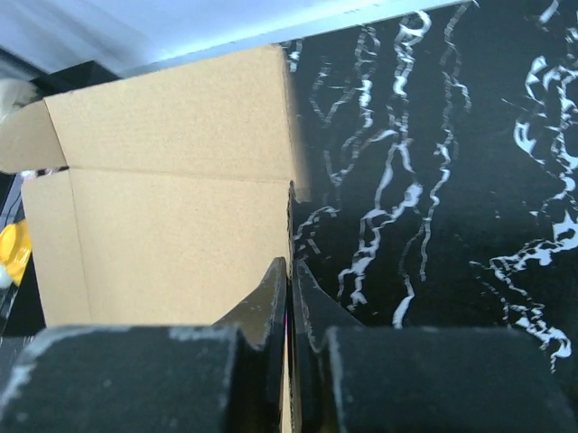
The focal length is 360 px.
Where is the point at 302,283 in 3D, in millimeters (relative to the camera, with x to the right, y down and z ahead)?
(3, 20, 111)

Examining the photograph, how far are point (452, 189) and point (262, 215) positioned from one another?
0.175 metres

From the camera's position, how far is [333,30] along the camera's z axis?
0.381m

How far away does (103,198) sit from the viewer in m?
0.203

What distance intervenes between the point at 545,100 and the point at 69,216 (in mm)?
338

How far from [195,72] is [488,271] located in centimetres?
22.7

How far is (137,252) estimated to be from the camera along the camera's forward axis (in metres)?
0.201

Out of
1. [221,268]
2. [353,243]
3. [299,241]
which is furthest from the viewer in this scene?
[299,241]

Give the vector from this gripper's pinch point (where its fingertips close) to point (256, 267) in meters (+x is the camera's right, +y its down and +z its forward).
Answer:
(-0.016, 0.004, 0.027)

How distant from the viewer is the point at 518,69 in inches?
10.73

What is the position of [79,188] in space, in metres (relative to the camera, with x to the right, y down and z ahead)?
(-0.126, -0.019, 0.209)

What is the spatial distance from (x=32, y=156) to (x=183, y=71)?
0.386ft

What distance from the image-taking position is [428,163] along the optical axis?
0.950 feet

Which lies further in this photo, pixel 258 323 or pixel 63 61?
pixel 63 61

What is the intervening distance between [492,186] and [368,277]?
11.6 centimetres

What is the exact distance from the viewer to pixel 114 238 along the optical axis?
0.675ft

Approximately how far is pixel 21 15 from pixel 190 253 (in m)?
0.588

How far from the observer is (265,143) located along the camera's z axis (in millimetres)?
160

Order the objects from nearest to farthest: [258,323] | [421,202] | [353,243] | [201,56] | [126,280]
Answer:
[258,323] < [126,280] < [421,202] < [353,243] < [201,56]

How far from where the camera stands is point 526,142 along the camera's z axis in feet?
0.840

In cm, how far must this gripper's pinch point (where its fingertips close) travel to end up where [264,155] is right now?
5.2

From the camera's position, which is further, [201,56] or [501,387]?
[201,56]

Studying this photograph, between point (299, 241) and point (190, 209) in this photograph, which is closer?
point (190, 209)

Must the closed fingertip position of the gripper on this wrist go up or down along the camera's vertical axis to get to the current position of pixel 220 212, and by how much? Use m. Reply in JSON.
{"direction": "up", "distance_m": 0.023}

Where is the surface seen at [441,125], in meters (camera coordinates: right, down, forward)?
(0.124, -0.079, 0.293)

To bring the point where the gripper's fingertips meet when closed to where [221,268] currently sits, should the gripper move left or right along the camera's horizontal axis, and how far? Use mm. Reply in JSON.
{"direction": "left", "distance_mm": 35}

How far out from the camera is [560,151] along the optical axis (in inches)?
9.60
